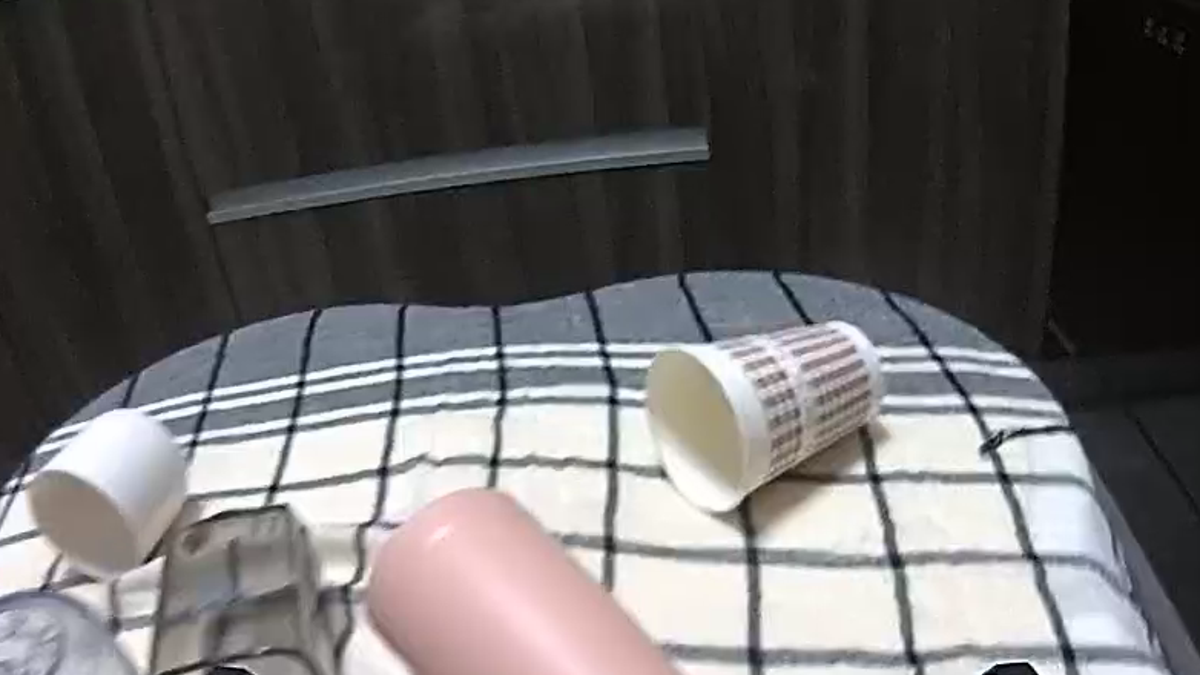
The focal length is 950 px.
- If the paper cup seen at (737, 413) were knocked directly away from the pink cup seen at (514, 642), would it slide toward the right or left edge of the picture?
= right
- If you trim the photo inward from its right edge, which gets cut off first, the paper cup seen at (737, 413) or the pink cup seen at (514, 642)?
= the paper cup
